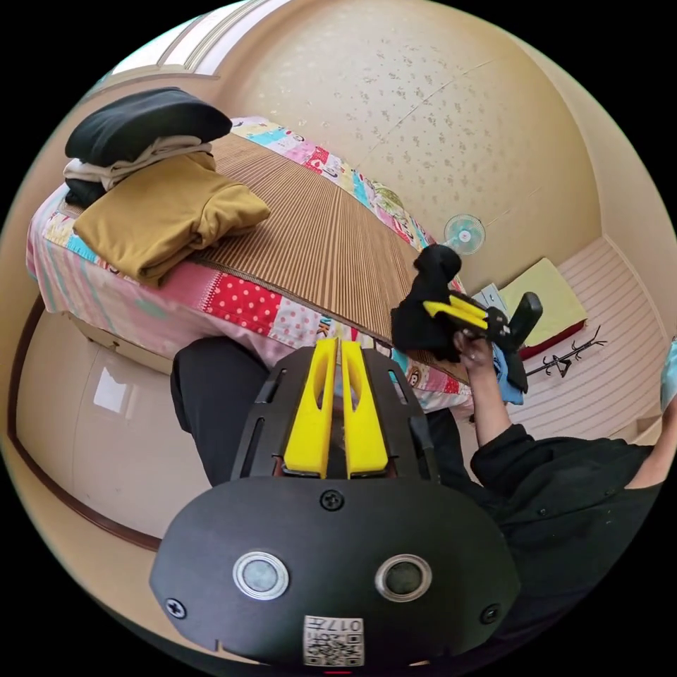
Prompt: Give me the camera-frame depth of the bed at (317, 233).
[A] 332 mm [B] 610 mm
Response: B

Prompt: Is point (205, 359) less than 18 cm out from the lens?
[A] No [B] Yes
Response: A

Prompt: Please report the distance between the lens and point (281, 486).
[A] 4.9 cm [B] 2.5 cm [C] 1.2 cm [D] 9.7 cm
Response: A

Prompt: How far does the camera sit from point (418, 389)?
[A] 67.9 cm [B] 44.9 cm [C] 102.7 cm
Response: A

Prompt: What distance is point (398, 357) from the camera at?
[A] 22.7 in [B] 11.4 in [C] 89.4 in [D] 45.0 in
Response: A

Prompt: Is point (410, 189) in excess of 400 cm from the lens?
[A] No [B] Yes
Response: A

